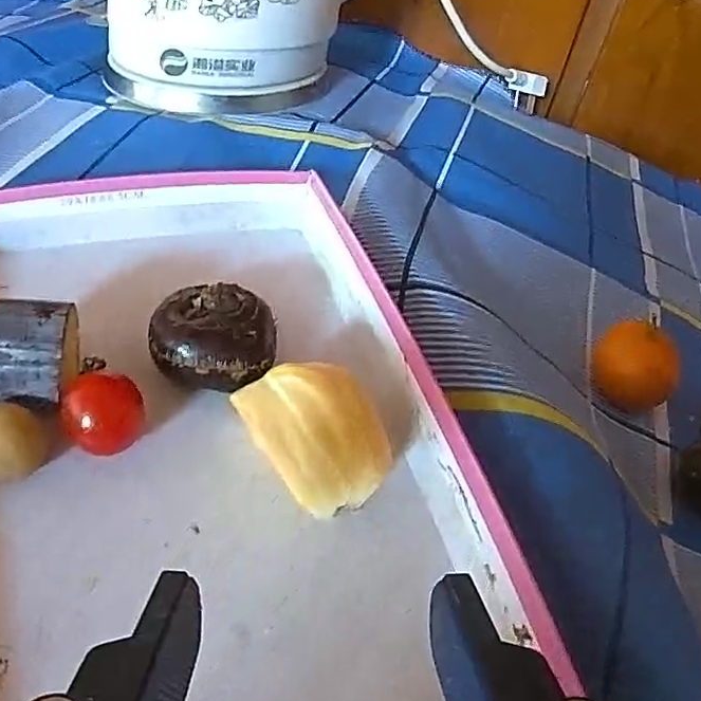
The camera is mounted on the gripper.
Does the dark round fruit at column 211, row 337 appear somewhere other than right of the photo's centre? Yes
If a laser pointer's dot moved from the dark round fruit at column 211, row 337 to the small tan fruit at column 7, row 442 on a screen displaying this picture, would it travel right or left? Left
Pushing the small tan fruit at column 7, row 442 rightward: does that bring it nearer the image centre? Yes
